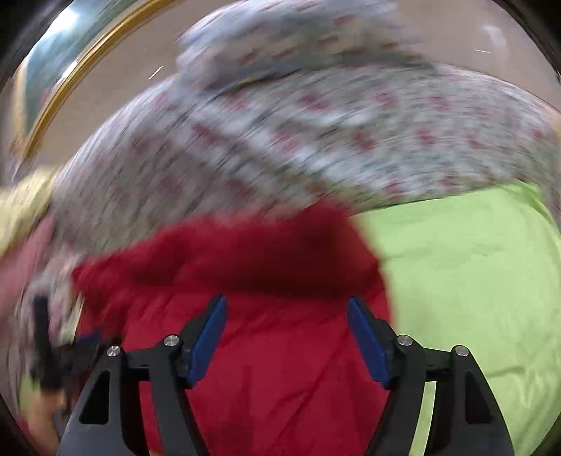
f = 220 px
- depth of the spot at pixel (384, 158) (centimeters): 35.6
